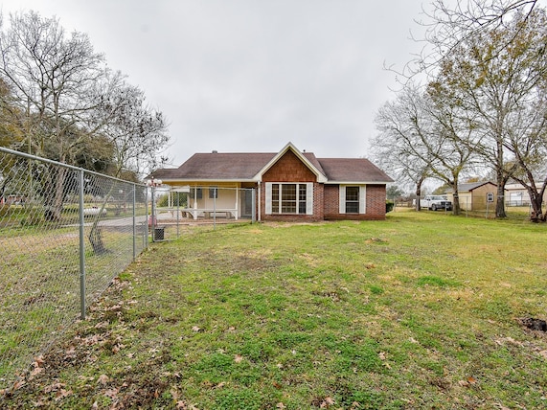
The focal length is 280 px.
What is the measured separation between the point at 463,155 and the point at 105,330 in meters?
26.3

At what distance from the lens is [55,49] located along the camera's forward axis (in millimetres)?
14014

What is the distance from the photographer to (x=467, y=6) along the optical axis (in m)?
3.50

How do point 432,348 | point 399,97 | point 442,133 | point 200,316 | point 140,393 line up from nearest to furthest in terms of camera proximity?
point 140,393
point 432,348
point 200,316
point 442,133
point 399,97

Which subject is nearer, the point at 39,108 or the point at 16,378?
the point at 16,378

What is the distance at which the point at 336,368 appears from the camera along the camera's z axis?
2.73m

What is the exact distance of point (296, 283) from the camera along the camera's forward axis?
522cm

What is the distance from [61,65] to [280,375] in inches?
740

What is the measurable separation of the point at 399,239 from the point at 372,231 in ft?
7.05

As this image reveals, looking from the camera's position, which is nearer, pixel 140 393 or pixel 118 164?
pixel 140 393

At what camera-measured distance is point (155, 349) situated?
299 centimetres

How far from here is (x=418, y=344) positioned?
10.6 feet

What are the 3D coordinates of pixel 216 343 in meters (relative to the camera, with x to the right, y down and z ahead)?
(-0.65, 1.58, 3.11)

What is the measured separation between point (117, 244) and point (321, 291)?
185 inches

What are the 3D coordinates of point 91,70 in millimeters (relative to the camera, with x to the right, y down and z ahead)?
(-10363, -7630, 15230)

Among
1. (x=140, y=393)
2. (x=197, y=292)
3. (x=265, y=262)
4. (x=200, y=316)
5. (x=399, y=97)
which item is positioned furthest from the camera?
(x=399, y=97)

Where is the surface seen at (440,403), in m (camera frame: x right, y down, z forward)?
(1.38, 1.65, 2.34)

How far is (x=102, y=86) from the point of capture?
16636mm

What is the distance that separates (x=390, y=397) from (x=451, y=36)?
435 cm

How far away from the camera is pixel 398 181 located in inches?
1104

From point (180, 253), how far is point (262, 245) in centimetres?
251

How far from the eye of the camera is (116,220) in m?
6.19

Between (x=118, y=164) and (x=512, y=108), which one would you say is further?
(x=118, y=164)
